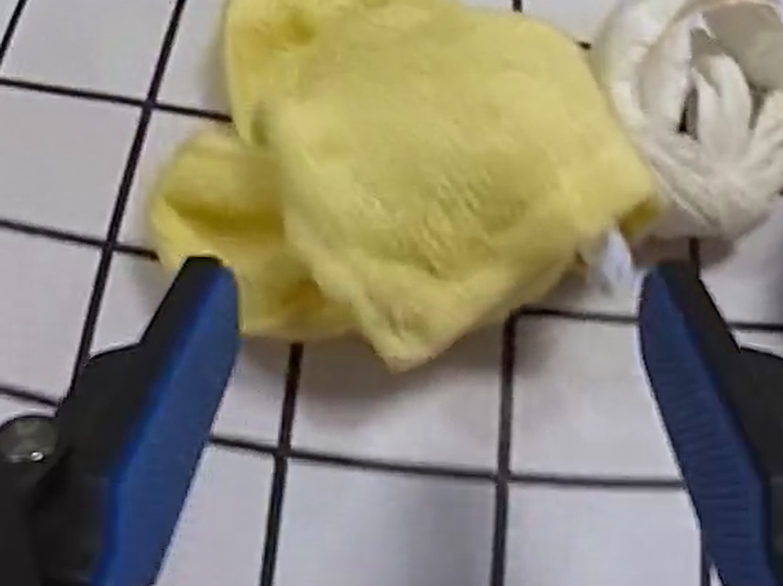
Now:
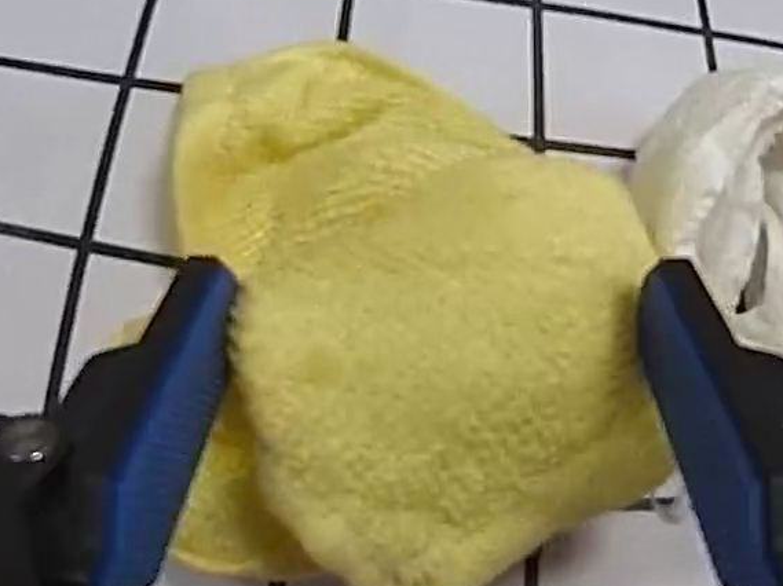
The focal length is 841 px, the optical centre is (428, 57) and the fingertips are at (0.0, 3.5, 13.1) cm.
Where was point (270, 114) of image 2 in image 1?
out of view
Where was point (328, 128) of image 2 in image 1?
[345, 12]
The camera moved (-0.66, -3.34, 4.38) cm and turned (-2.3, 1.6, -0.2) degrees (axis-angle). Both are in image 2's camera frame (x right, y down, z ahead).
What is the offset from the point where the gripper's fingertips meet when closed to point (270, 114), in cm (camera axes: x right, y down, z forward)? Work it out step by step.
Match in image 1: out of view, so can't triangulate
Estimated depth ≈ 15.4 cm
Right of the camera = (x − centre x) × depth / focal length = (270 − 428) × 15.4 / 841 = -2.9 cm
Down from the camera = (y − centre y) × depth / focal length = (114 − 57) × 15.4 / 841 = 1.0 cm
From the fingertips = (right, down, depth) − fingertips = (-2.9, 1.0, 15.4) − (0.0, 3.5, 13.1) = (-2.9, -2.5, 2.3) cm
Would closing now pinch that exact spot? no
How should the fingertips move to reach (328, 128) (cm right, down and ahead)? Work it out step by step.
Match in image 1: (345, 12)
Lens distortion: small
Corrected for the turn = (345, 12) rotated by (2.3, -1.6, 0.2) degrees = (321, -22)
Disparity in y = -22 − 128 = -150 px
Pixels from centre = -22 − 57 = -79 px
Depth = (focal length × move down − pixels from centre × move ahead) / disparity = (841 × (-3.34) − (-79) × 4.38) / (-150) = (-2808.94 − (-346.02)) / (-150) = -2462.92 / (-150) = 16.4 cm
Right of the camera = (x − centre x) × depth / focal length = (328 − 428) × 16.4 / 841 = -2.0 cm
Down from the camera = (y − centre y) × depth / focal length = (128 − 57) × 16.4 / 841 = 1.4 cm
From the fingertips = (right, down, depth) − fingertips = (-2.0, 1.4, 16.4) − (0.0, 3.5, 13.1) = (-2.0, -2.1, 3.3) cm
Would closing now pinch that exact spot? no
